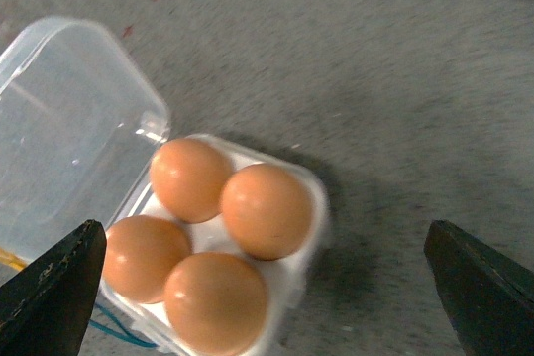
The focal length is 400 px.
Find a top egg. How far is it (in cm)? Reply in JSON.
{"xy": [189, 173], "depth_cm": 19.6}
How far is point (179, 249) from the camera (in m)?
0.189
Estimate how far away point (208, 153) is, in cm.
20.3
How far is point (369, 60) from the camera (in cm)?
24.5
